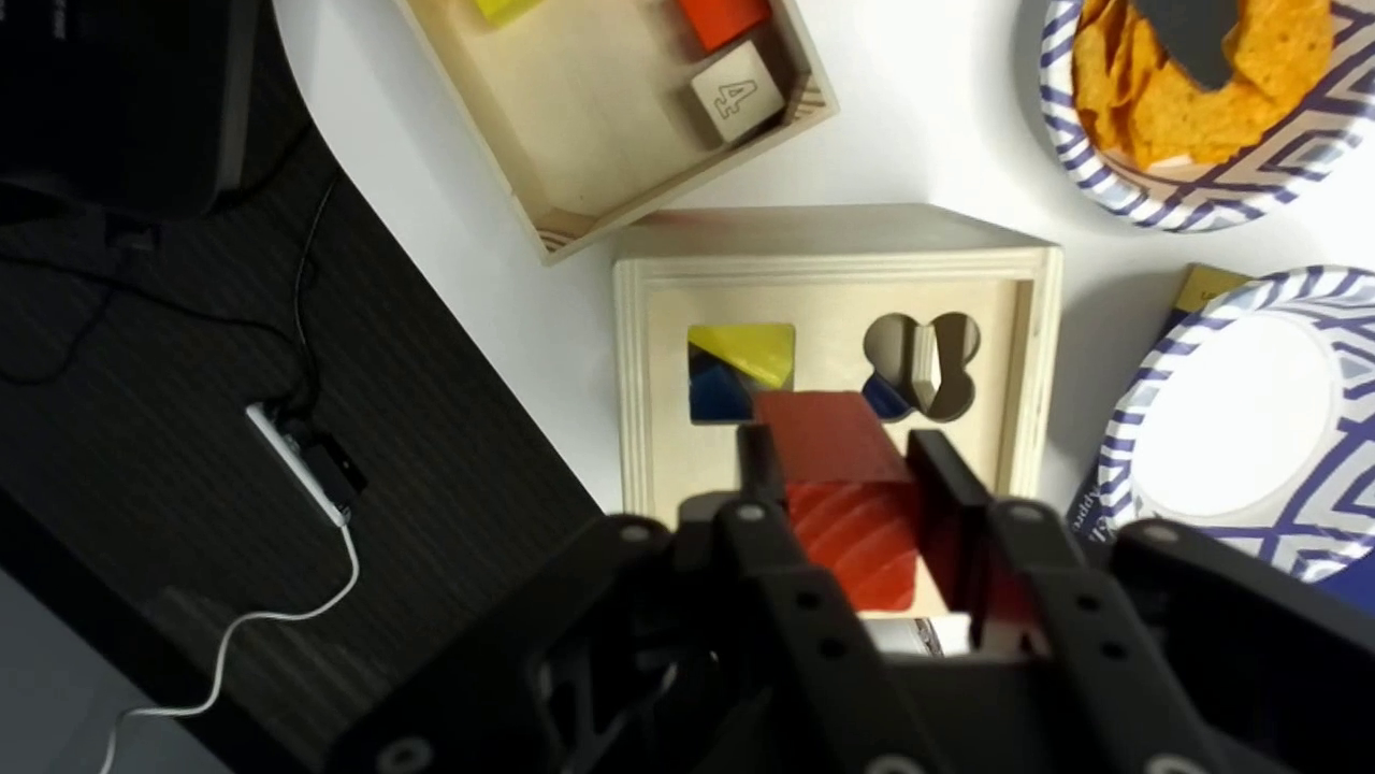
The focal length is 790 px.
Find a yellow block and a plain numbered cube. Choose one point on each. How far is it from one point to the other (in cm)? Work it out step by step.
Yellow block: at (752, 347), depth ≈ 26.8 cm
Plain numbered cube: at (737, 89), depth ≈ 32.7 cm
Difference in the image plane ≈ 11.0 cm
Depth difference = 32.7 - 26.8 = 5.9 cm
Distance = √(difference in the image plane² + depth difference²) = √(11.0² + 5.9²) = 12.5 cm
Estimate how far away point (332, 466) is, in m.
1.244
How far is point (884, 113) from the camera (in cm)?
36.0
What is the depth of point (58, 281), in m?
1.178
